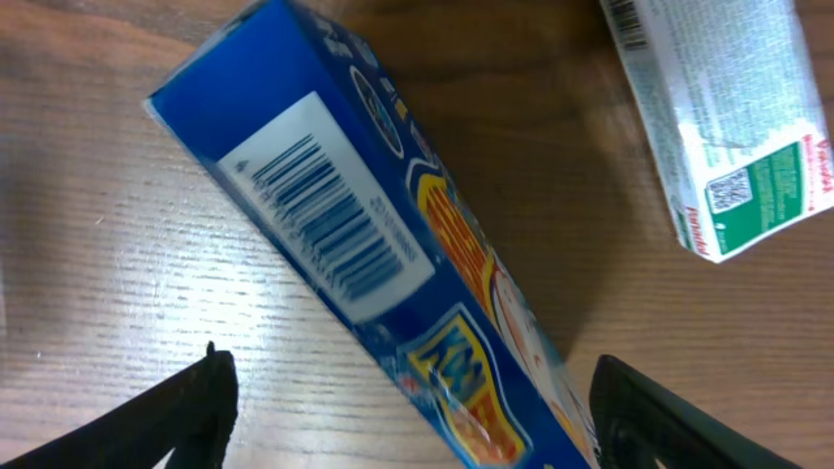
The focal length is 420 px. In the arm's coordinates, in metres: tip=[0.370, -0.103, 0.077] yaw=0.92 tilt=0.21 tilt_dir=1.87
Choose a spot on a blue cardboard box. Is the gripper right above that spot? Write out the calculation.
Blue cardboard box: at (279, 104)
Spot straight below the gripper: (412, 387)
Offset right in the image ≈ -0.022 m
Offset up in the image ≈ 0.060 m
Image right, in the arm's axes = (cos(yaw), sin(yaw)) = (cos(0.92), sin(0.92)) = (0.606, 0.796)
Image up, in the arm's axes = (-sin(yaw), cos(yaw)) = (-0.796, 0.606)
Move = offset right × image right + offset up × image up = -0.022 × (0.606, 0.796) + 0.060 × (-0.796, 0.606) = (-0.061, 0.019) m
New position = tip + move = (0.370, -0.103) + (-0.061, 0.019) = (0.309, -0.084) m
Length of the move = √((-0.061)² + 0.019²) = 0.064 m
Lined up (within 0.02 m)? 0.064 ≥ 0.02, so no
